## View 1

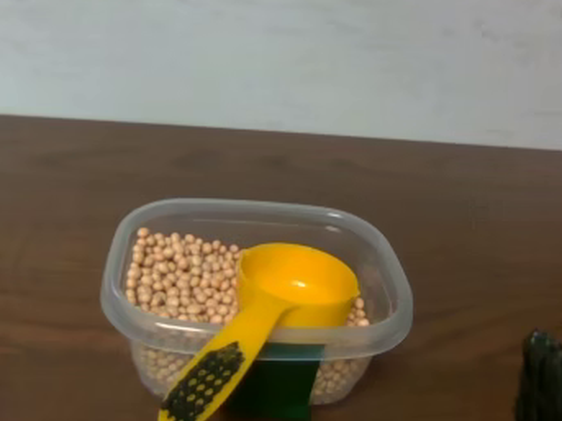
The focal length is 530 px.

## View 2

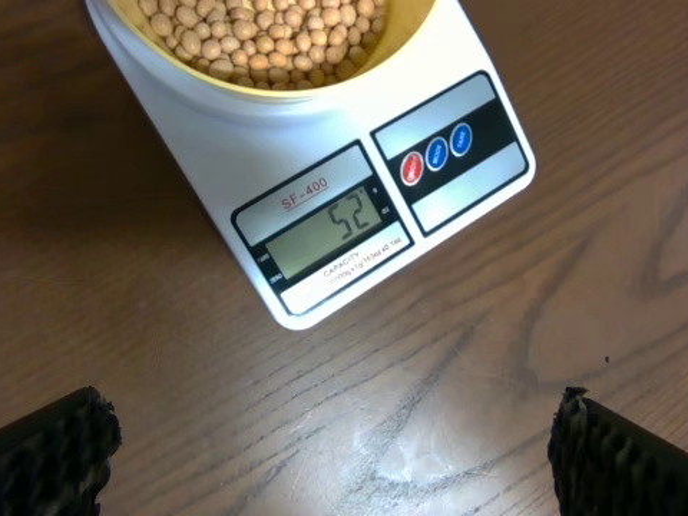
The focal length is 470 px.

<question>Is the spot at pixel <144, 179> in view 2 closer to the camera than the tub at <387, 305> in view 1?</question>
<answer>yes</answer>
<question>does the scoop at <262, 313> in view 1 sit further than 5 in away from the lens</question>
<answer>yes</answer>
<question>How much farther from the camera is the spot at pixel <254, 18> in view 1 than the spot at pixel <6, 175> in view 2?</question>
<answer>14.2 in</answer>
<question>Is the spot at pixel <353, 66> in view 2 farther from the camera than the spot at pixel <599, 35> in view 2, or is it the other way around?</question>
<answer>the spot at pixel <599, 35> in view 2</answer>
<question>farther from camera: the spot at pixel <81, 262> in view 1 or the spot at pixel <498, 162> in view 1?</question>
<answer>the spot at pixel <498, 162> in view 1</answer>
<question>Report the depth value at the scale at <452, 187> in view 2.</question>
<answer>roughly 8.8 in</answer>
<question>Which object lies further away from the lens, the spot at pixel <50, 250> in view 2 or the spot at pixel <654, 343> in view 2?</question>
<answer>the spot at pixel <654, 343> in view 2</answer>
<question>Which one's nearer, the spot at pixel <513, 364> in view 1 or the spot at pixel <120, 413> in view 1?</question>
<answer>the spot at pixel <120, 413> in view 1</answer>
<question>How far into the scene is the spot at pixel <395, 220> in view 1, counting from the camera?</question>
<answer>roughly 19.5 in</answer>
